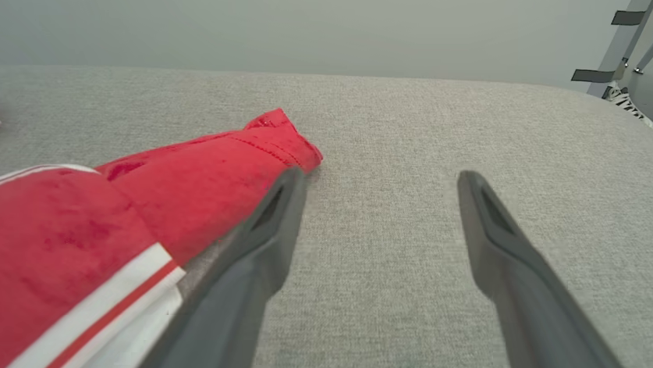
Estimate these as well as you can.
Question: How far into the scene is the point at <619, 231>, counting from the camera in inches?
Answer: ~8.2 inches

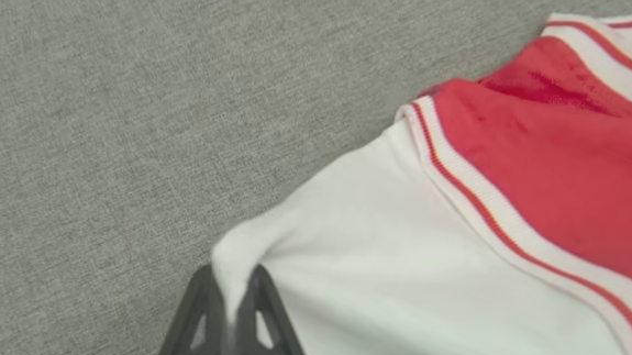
Question: How far into the scene is the point at <417, 62>, counting from the camera in inches?
Answer: ~8.4 inches

